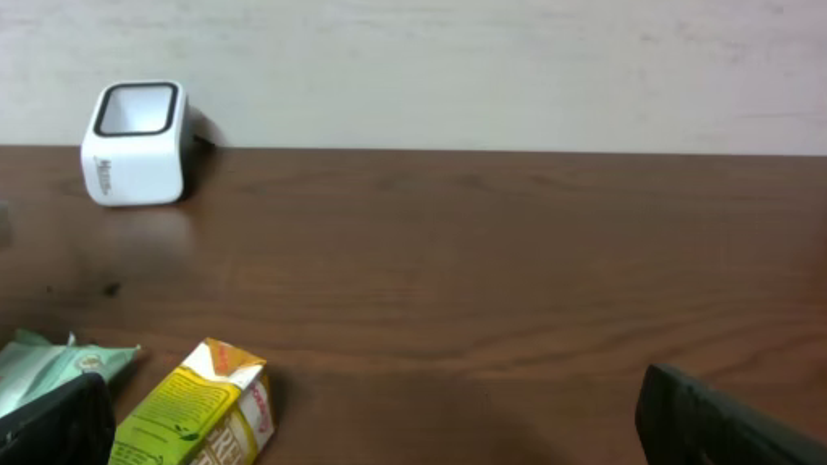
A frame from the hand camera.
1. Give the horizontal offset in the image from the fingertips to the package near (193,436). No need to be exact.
0.07 metres left.
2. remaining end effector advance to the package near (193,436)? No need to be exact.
Approximately 0.08 metres.
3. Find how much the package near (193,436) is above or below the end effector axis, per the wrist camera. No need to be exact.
0.09 metres down.
